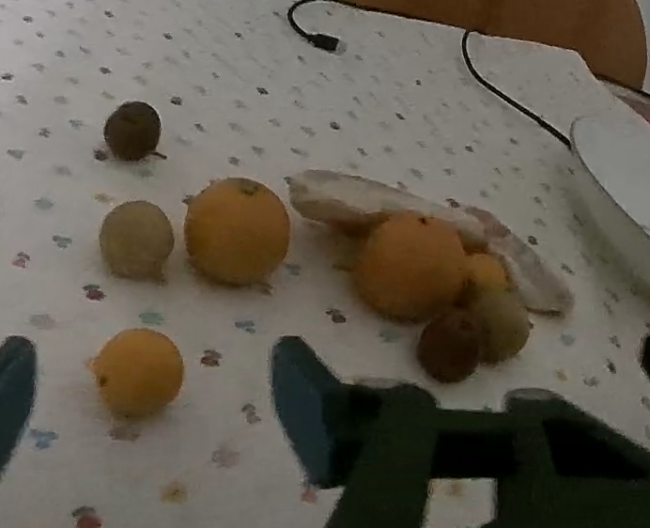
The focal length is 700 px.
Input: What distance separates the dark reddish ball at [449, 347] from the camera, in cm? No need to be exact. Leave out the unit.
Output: 24
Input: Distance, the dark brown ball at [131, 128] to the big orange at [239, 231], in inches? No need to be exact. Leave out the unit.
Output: 3
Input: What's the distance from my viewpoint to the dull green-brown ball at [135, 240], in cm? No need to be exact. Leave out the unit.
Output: 23
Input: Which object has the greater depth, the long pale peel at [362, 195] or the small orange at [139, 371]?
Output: long pale peel
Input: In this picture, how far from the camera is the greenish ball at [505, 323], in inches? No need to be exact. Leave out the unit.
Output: 10
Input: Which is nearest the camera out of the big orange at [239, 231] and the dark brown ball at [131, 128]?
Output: big orange
